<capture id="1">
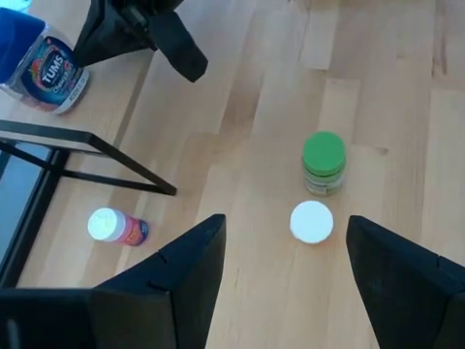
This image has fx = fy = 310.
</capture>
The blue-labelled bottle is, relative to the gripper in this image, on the left.
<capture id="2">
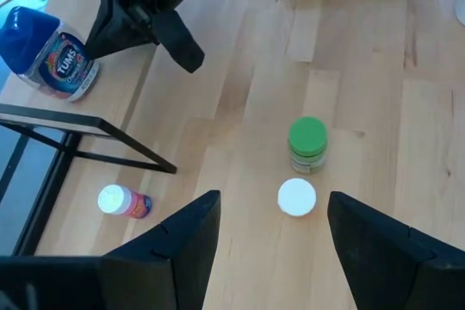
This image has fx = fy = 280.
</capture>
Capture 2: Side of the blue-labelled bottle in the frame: left.
